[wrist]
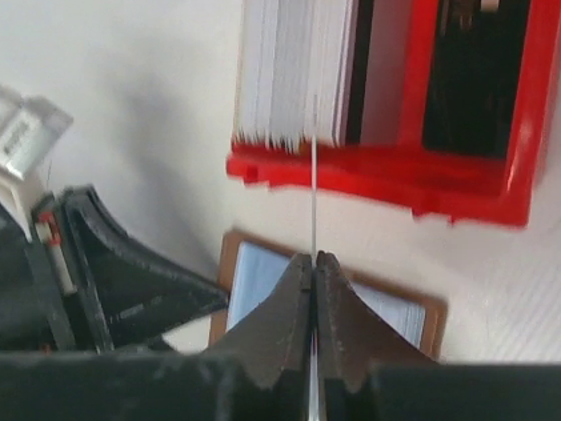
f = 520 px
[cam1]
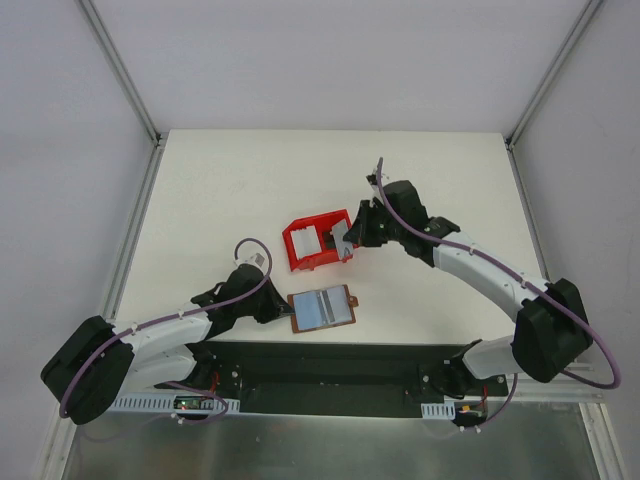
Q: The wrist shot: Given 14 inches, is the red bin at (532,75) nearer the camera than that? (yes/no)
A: yes
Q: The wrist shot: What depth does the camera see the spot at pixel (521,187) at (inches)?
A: 7 inches
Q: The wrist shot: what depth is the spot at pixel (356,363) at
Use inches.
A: 3 inches
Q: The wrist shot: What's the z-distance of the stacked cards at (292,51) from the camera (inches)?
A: 10 inches
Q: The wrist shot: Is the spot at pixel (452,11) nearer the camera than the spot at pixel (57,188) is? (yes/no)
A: yes
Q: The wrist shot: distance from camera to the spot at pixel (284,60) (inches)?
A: 10 inches
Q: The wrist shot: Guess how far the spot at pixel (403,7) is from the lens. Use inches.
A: 10 inches
